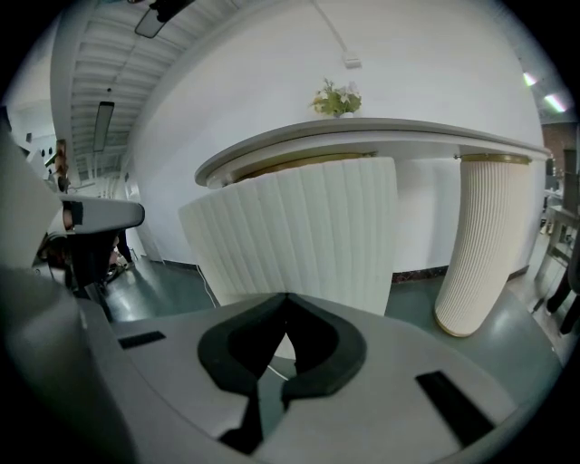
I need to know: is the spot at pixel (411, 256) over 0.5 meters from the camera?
Yep.
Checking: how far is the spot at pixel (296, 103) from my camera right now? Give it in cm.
61.8 centimeters.
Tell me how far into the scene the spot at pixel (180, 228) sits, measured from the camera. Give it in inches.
53.8 inches.
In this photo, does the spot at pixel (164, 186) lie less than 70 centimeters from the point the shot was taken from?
Nope.
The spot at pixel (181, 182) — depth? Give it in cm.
112.4 centimeters.
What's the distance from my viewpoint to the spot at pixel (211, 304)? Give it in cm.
95.0 centimeters.
